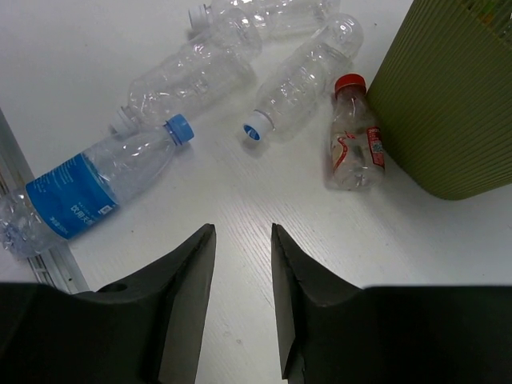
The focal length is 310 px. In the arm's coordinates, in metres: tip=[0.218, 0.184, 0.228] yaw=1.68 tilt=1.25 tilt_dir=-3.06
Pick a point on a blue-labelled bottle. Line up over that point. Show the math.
Blue-labelled bottle: at (75, 199)
Where the gripper would land: (235, 278)
Offset right in the picture ≈ -0.166 m
Offset up in the picture ≈ 0.071 m
Picture right, in the arm's axes = (cos(yaw), sin(yaw)) = (cos(1.68), sin(1.68)) = (-0.109, 0.994)
Picture up, in the arm's axes = (-sin(yaw), cos(yaw)) = (-0.994, -0.109)
Move = offset right · picture right + offset up · picture up = -0.166 · (-0.109, 0.994) + 0.071 · (-0.994, -0.109) = (-0.052, -0.173) m
New position = tip + move = (0.218, 0.184) + (-0.052, -0.173) = (0.166, 0.011) m
Length of the move = √((-0.052)² + (-0.173)²) = 0.181 m
Lined up before moving (within 0.02 m)? 0.181 ≥ 0.02, so no
